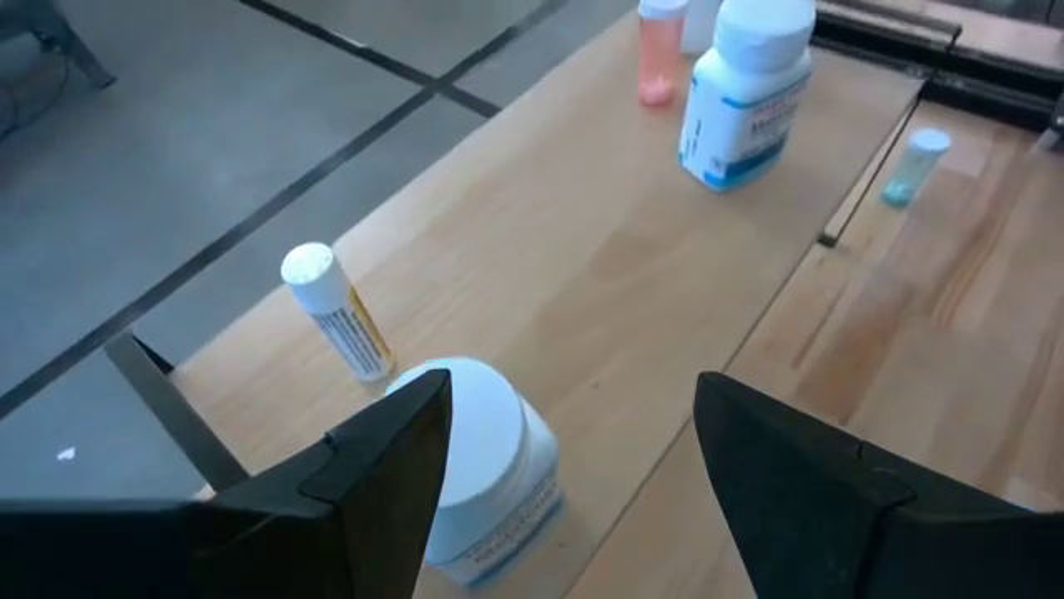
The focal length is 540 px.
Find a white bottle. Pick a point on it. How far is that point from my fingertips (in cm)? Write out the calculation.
Where the fingertips would meet: pixel (585, 398), depth ≈ 11.0 cm
White bottle: pixel (752, 74), depth ≈ 23.4 cm
Forward = object depth − fingertip depth = 23.4 − 11.0 = 12.4 cm
Right of the fingertips ≈ 8.4 cm
Down from the fingertips ≈ -12.0 cm
Straight-line distance = √(forward² + right² + down²) = √(12.4² + 8.4² + (-12.0)²) = 19.2 cm
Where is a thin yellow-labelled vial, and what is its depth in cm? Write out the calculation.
Pixel: (311, 272)
Edge pixels: (320, 324), (359, 299)
Size in pixels = √((359 − 320)² + (324 − 299)²) = 46 px
True size ≈ 1.6 cm
Distance = focal length × true size / size in pixels = 540 × 1.6 / 46 = 18.8 cm
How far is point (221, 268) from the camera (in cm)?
162.5
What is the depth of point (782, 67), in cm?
23.2
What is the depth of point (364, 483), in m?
0.063
